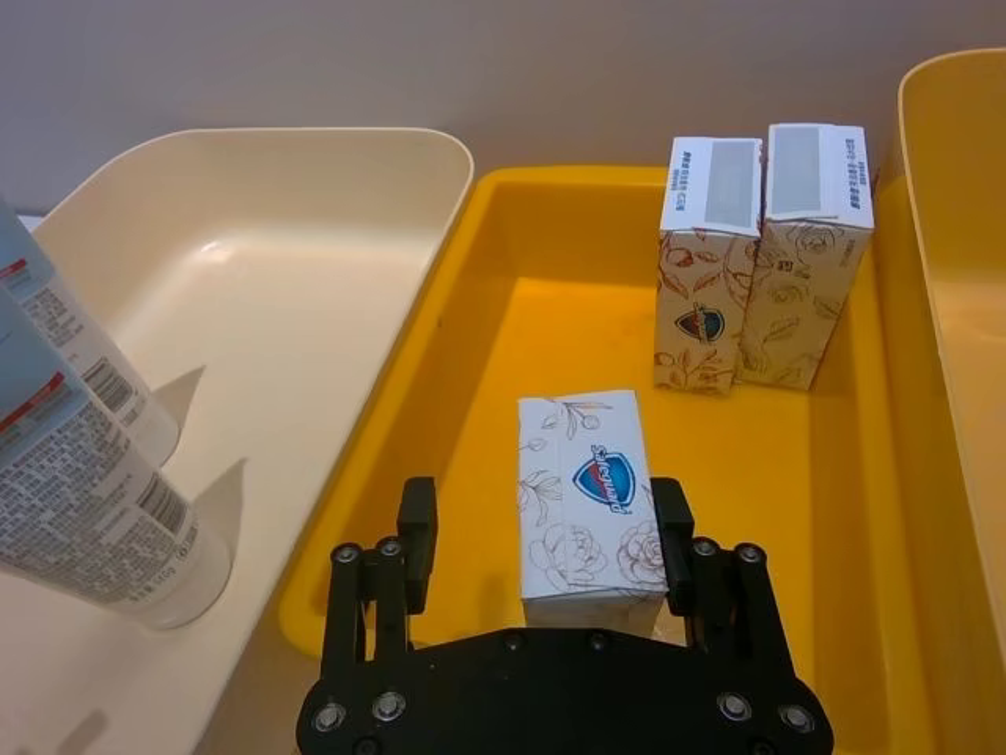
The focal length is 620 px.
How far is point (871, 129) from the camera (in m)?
0.275
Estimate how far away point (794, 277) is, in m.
0.233
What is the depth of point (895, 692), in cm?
15.2
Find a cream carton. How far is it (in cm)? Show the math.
Pixel: (585, 504)
Opposite edges: (518, 518), (652, 512)
Size in pixels = √((652 − 518)² + (518 − 512)²) = 134 px
Real size ≈ 3.3 cm
Depth = focal length × real size ÷ size in pixels = 620 × 3.3 ÷ 134 = 15.3 cm
